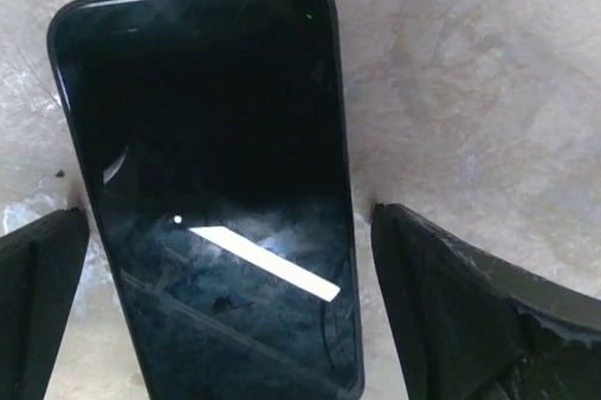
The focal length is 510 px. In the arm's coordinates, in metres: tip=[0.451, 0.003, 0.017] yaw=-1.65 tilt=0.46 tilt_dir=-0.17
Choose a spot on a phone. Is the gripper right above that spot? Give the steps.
Phone: pixel (208, 161)
Where the gripper would land: (229, 216)
Error right in the image ≈ -0.005 m
Error up in the image ≈ 0.019 m
Image right, in the arm's axes = (cos(yaw), sin(yaw)) = (cos(-1.65), sin(-1.65)) = (-0.079, -0.997)
Image up, in the arm's axes = (-sin(yaw), cos(yaw)) = (0.997, -0.079)
Move = error right × image right + error up × image up = -0.005 × (-0.079, -0.997) + 0.019 × (0.997, -0.079) = (0.019, 0.003) m
Goal = tip + move = (0.451, 0.003) + (0.019, 0.003) = (0.470, 0.006) m
Distance to move = √(0.019² + 0.003²) = 0.019 m
Lined up (within 0.02 m)? 0.019 < 0.02, so yes
